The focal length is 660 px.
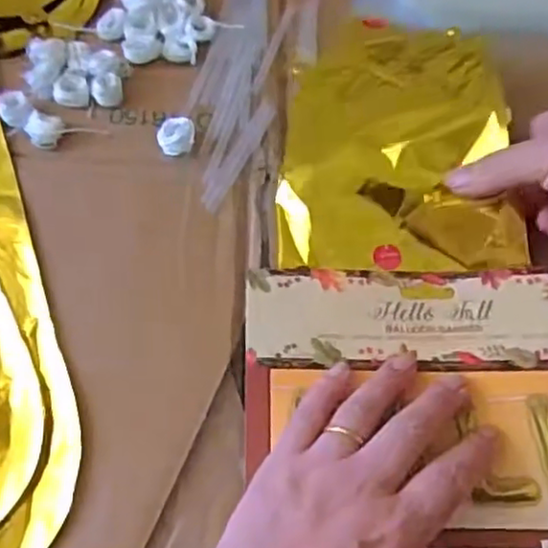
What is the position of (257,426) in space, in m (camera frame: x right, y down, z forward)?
(-0.008, 0.075, 0.324)

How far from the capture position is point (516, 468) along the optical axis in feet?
1.049

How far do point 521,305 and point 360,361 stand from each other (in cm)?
9.1

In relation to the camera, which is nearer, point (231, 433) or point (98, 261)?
point (231, 433)

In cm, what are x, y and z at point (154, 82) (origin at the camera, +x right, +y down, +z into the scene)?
(-7.6, -12.1, 41.5)

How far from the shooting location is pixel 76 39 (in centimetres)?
42.7

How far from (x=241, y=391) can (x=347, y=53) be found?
0.234m

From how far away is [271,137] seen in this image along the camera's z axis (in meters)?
0.399

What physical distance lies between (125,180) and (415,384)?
0.197 metres

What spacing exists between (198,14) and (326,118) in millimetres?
120

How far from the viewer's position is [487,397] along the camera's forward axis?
33.2 centimetres

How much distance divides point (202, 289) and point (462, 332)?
138 mm

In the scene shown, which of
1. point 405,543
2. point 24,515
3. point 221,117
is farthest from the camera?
point 221,117

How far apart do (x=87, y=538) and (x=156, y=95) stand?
0.260m

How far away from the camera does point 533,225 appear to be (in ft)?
1.158

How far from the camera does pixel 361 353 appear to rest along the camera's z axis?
34.3 cm

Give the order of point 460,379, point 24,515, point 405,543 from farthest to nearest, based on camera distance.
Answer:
point 460,379 > point 24,515 > point 405,543

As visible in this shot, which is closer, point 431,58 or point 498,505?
point 498,505

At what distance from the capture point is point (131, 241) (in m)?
0.362

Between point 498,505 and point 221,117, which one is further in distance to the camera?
point 221,117

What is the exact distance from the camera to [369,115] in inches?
15.65

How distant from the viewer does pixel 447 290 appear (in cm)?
36.0

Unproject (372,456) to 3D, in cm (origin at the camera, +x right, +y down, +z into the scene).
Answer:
(4.1, 7.7, 28.4)
